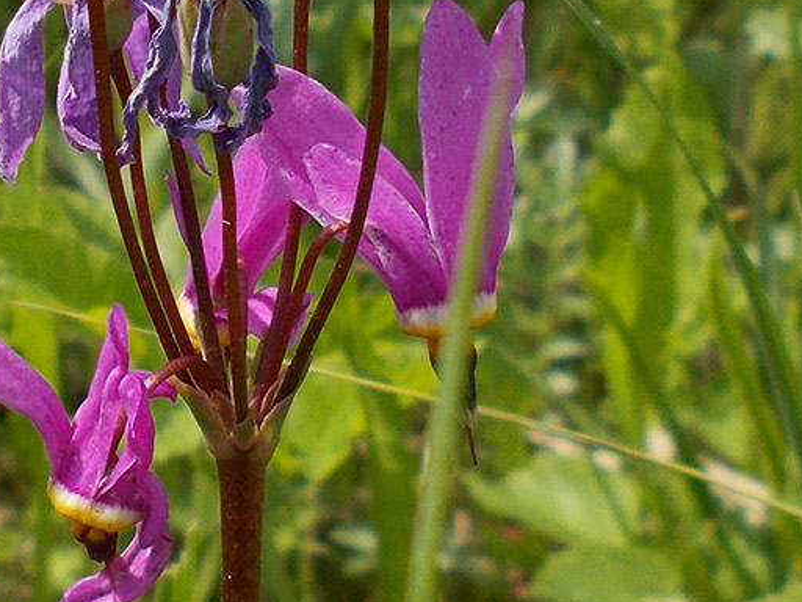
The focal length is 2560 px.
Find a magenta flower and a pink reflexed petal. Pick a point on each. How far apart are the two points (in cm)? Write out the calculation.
Magenta flower: pixel (400, 206), depth ≈ 19.5 cm
Pink reflexed petal: pixel (464, 124), depth ≈ 19.0 cm
Gap in the image plane ≈ 0.7 cm
Depth gap = 19.5 - 19.0 = 0.5 cm
Total distance = √(gap in the image plane² + depth gap²) = √(0.7² + 0.5²) = 0.9 cm
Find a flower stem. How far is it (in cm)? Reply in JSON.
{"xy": [375, 97], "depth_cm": 17.9}
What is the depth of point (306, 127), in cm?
18.8
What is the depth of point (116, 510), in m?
0.199
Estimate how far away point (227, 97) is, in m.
0.177
